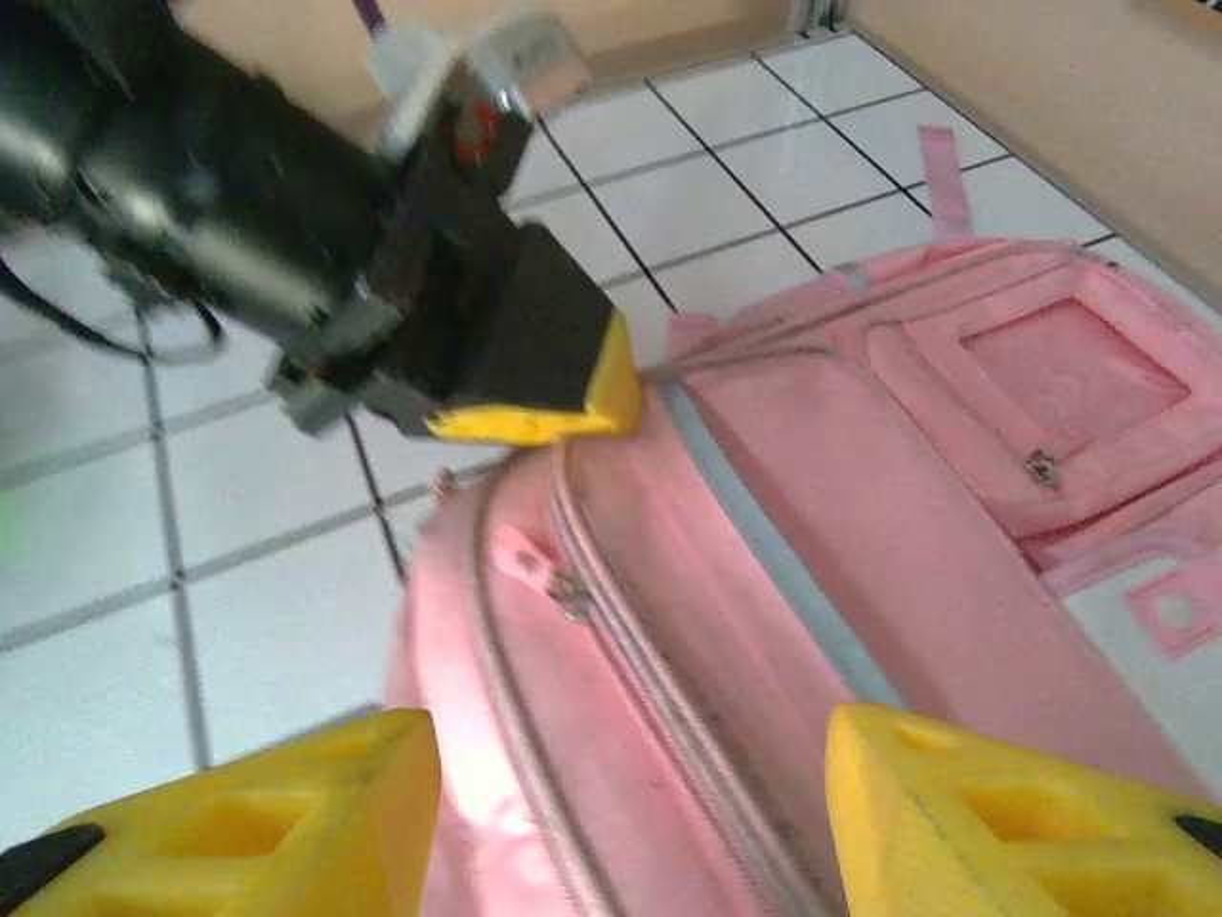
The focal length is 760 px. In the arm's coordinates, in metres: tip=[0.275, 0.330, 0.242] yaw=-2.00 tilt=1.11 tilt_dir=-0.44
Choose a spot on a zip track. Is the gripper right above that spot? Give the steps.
Zip track: pixel (650, 688)
Going straight down, the gripper lands at: (616, 889)
Error right in the image ~ 0.010 m
Error up in the image ~ 0.046 m
Image right, in the arm's axes = (cos(yaw), sin(yaw)) = (cos(-2.00), sin(-2.00)) = (-0.416, -0.909)
Image up, in the arm's axes = (-sin(yaw), cos(yaw)) = (0.909, -0.416)
Move = error right * image right + error up * image up = 0.010 * (-0.416, -0.909) + 0.046 * (0.909, -0.416) = (0.038, -0.028) m
New position = tip + move = (0.275, 0.330) + (0.038, -0.028) = (0.313, 0.302) m
Length of the move = sqrt(0.038**2 + (-0.028)**2) = 0.047 m
Lined up (within 0.02 m)? 0.047 >= 0.02, so no
